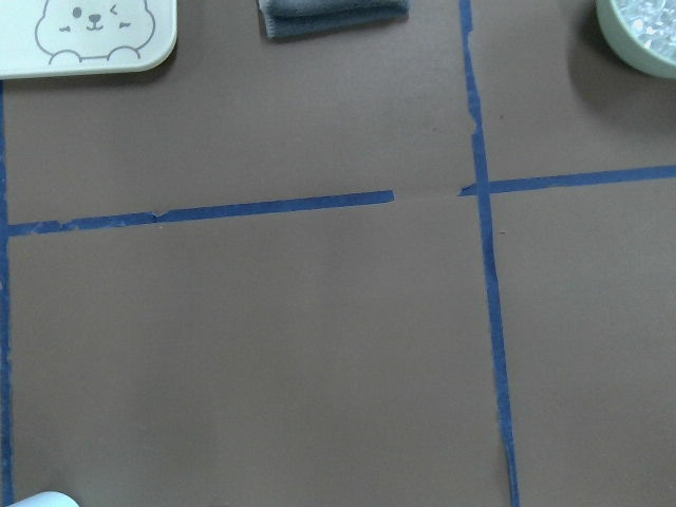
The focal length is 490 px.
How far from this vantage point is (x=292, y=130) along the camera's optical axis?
15.89 inches

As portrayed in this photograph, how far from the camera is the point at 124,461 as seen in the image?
0.386 m

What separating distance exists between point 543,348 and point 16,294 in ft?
1.400

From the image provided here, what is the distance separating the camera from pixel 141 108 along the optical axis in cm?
40.8

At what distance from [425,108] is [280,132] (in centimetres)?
12.1

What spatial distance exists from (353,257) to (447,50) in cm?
18.9

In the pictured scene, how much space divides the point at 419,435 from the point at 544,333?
0.417 feet

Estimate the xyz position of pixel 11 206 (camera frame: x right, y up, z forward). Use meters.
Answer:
(-0.272, 0.038, 0.404)

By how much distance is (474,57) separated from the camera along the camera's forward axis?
1.327ft

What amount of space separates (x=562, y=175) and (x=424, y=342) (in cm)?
17.5

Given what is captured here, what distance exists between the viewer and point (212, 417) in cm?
38.7

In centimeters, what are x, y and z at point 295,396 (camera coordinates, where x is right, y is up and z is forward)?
(-3.5, -11.5, 38.6)

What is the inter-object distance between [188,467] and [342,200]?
0.803ft

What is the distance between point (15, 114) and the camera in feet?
1.345

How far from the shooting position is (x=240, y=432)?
1.264 ft

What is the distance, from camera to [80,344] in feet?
1.291

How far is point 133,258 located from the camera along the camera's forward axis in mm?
398

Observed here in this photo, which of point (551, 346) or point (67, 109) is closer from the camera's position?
point (551, 346)

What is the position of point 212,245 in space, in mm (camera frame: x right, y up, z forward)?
(-103, 5, 397)
